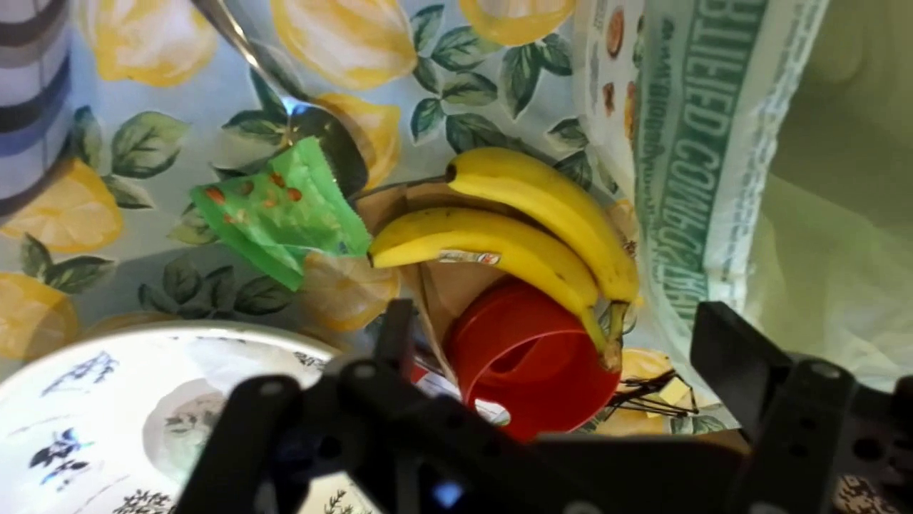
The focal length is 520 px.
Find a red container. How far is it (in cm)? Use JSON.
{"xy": [534, 356], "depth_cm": 44.6}
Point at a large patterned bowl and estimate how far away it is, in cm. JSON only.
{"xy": [107, 421], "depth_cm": 41.0}
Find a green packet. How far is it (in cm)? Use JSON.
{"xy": [284, 213], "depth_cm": 32.8}
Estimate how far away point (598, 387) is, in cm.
41.7
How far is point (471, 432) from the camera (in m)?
0.089
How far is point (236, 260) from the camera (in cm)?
37.3
